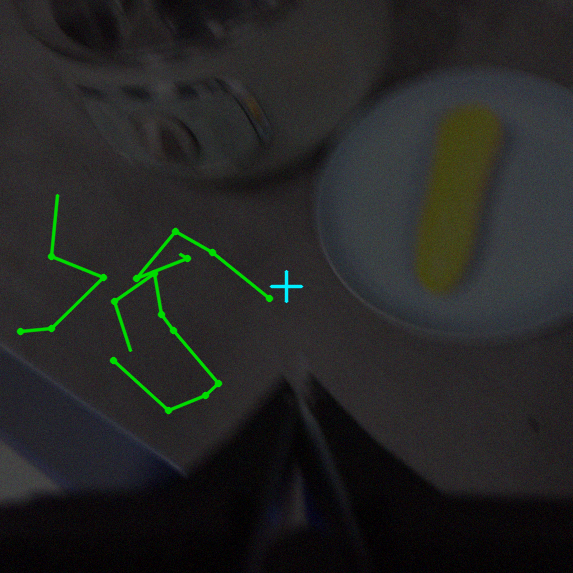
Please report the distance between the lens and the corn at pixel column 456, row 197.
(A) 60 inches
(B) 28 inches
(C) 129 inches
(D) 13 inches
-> (D)
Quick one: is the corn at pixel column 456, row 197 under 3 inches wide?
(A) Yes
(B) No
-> (A)
